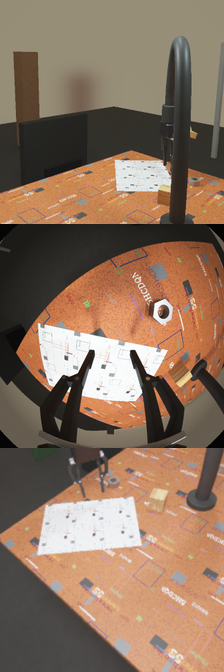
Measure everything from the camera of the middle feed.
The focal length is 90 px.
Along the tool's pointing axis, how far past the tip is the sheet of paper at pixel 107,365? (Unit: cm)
3.2 centimetres ahead.

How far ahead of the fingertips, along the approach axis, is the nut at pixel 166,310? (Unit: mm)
Something like 26 millimetres.

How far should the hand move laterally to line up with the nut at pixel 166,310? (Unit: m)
Just about 0.097 metres to the right.

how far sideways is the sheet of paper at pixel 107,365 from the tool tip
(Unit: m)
It's 0.012 metres to the left.

